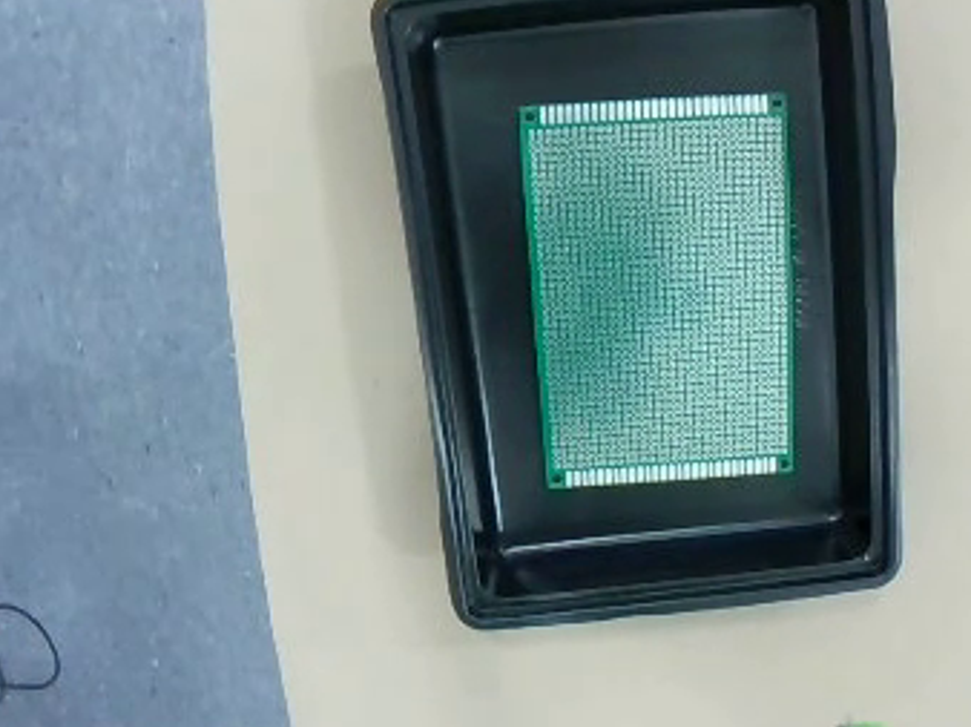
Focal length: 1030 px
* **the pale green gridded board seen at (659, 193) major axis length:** 0.119 m
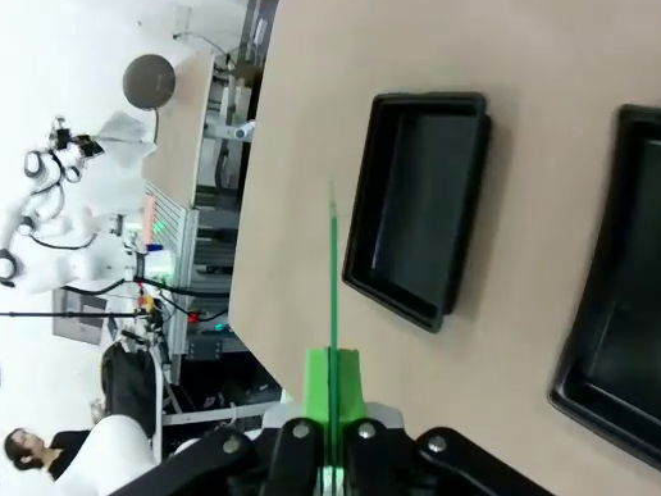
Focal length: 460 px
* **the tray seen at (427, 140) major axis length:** 0.190 m
